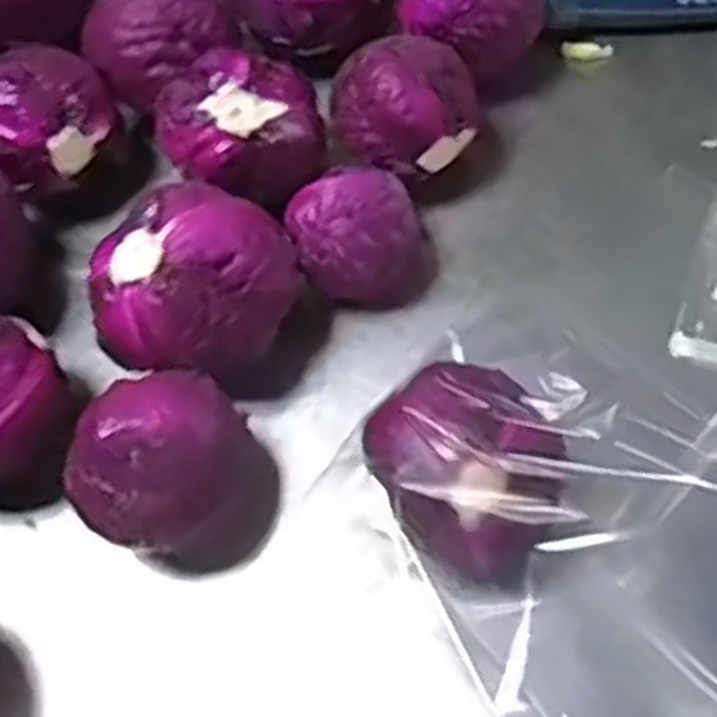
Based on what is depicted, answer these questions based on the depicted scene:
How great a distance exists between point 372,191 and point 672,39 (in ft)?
1.042

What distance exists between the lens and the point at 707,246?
2.194 ft

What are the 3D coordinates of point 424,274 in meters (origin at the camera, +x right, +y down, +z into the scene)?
(0.047, -0.061, 0.688)

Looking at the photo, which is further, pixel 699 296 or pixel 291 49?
pixel 291 49

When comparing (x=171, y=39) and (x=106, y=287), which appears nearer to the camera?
(x=106, y=287)

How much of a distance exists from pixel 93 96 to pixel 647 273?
0.417 meters

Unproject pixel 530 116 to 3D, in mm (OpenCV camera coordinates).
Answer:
(137, -193, 757)

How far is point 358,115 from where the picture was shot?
673 mm

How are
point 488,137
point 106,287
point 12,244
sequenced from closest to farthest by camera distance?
point 106,287 < point 12,244 < point 488,137

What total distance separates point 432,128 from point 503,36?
0.333 feet

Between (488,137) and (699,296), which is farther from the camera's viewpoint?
(488,137)

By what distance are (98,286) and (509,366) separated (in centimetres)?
25.7

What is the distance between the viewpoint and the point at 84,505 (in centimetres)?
58.0

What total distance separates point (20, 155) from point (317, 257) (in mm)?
235

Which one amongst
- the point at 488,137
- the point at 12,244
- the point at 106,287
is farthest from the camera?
the point at 488,137

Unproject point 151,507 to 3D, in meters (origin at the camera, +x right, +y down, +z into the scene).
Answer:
(-0.111, 0.077, 0.568)

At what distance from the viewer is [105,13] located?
0.712 metres

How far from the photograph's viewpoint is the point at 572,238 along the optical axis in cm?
68.8

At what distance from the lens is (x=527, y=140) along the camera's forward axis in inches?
29.45

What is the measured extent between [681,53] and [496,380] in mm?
372

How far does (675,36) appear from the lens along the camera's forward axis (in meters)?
0.765

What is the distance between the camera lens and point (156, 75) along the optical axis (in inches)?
28.64

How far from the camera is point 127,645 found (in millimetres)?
666
